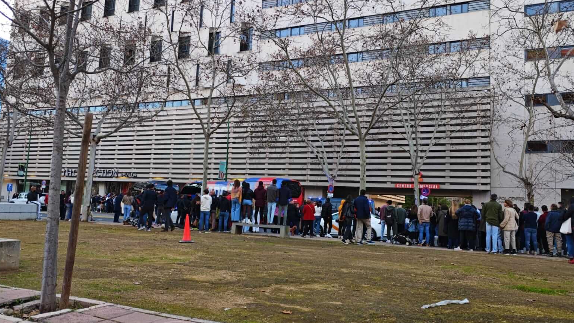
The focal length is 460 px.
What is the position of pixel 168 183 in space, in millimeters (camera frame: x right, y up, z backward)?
(-4102, -769, -15900)

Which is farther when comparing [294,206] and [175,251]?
[294,206]

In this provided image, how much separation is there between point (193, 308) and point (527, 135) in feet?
75.5

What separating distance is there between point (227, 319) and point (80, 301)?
5.67ft

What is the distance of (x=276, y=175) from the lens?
3800 centimetres

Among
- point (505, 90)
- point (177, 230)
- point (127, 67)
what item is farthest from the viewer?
point (505, 90)

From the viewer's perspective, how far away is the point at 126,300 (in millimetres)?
5315

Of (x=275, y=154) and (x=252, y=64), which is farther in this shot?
(x=275, y=154)

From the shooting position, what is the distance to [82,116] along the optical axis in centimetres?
4256

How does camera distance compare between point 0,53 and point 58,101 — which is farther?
point 0,53

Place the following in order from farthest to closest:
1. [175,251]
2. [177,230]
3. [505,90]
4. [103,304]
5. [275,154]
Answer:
[275,154] > [505,90] > [177,230] > [175,251] > [103,304]

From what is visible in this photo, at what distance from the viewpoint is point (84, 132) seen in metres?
5.16

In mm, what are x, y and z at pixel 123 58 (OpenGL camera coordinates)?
(-3950, 2484, -11145)

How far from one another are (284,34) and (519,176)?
21114 mm

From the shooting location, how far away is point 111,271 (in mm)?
7372

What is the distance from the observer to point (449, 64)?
81.5 feet

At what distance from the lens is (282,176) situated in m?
37.8

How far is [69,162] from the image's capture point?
49.0 metres

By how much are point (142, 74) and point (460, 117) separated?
64.7 feet

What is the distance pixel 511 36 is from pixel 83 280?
2723 cm

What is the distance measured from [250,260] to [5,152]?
25.5 metres

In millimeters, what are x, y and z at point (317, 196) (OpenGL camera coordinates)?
(2474, -2770, -36986)

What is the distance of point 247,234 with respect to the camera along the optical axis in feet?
58.2
